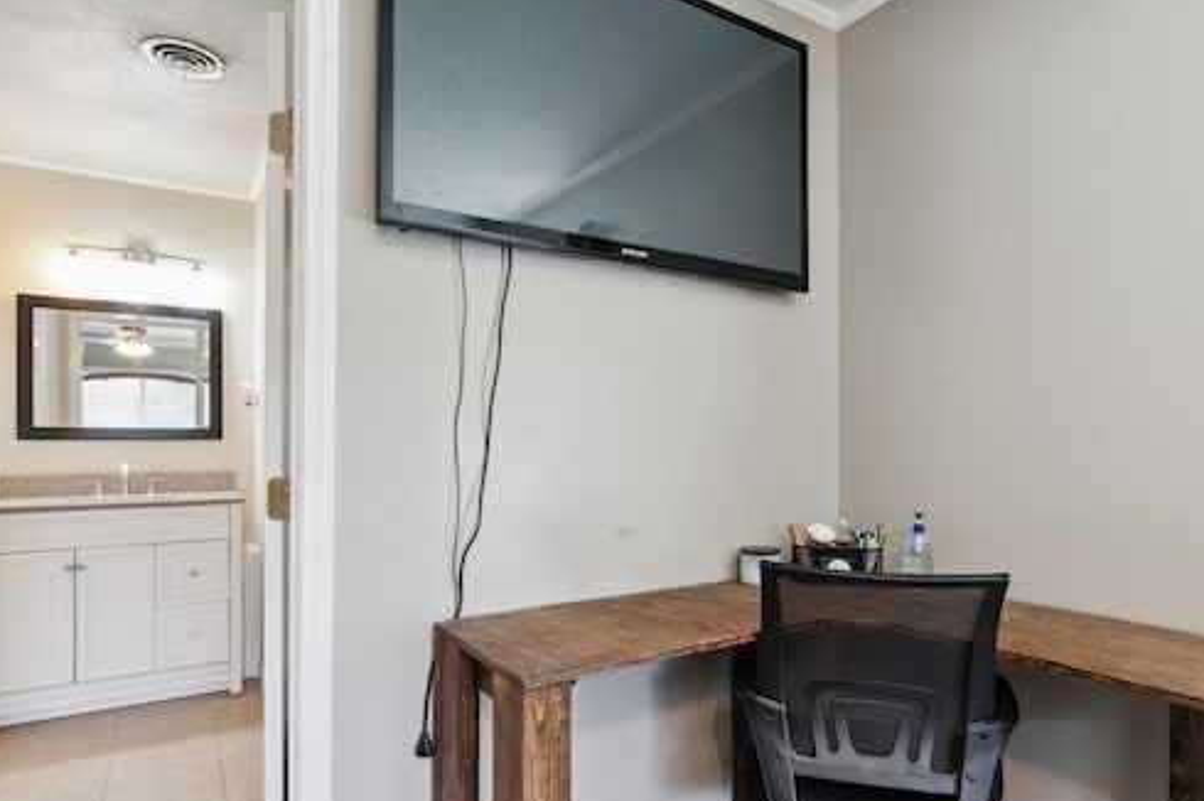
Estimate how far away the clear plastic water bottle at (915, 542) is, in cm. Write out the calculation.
Edge pixels: (917, 511), (917, 574)
Physical size ≈ 17.4 cm
Apparent size = 574 − 511 = 63 px
Focal length ≈ 710 px
Depth = focal length × physical size ÷ apparent size = 710 × 17.4 ÷ 63 = 196.1 cm
